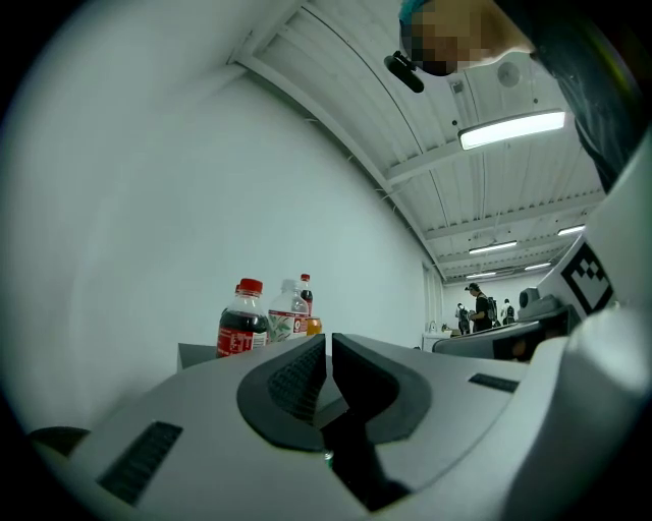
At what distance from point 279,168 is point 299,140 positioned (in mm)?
402

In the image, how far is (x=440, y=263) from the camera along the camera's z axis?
152.37 inches

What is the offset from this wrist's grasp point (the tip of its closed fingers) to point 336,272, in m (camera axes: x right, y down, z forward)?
(0.048, 0.037, 0.962)

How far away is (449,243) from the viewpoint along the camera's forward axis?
10.406 ft

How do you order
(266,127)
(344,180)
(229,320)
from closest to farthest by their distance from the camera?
(229,320) → (266,127) → (344,180)

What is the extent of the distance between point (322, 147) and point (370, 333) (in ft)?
5.662

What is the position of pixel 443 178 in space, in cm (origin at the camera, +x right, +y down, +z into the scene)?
(154.2, -108.9, 164.0)

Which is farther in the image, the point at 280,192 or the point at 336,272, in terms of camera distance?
the point at 336,272

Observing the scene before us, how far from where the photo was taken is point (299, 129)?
1.035 meters

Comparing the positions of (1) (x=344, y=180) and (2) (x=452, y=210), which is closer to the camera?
(1) (x=344, y=180)

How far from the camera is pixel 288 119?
3.170ft

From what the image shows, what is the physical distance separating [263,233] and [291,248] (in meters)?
0.179

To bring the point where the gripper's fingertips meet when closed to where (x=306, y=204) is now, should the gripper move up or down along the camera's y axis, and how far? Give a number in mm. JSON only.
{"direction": "up", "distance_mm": 418}

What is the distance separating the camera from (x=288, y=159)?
3.018ft

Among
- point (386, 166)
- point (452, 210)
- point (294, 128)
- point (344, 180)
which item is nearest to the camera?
point (294, 128)

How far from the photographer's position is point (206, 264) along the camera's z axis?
1.697 ft

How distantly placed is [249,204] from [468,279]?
19.860ft

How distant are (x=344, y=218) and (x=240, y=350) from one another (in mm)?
1232

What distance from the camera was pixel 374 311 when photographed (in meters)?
1.344

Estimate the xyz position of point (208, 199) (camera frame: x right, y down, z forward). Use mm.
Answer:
(-525, -260, 545)

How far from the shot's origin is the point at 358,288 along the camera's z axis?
121.8cm

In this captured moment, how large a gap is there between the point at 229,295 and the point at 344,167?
59.12 inches

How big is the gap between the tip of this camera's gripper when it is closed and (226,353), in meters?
0.138

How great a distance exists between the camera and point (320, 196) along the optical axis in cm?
108.6

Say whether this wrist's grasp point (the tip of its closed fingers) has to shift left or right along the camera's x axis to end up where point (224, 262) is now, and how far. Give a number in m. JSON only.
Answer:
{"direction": "left", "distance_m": 0.445}

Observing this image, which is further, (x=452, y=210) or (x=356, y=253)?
(x=452, y=210)

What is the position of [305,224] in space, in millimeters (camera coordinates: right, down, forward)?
(-148, -219, 939)
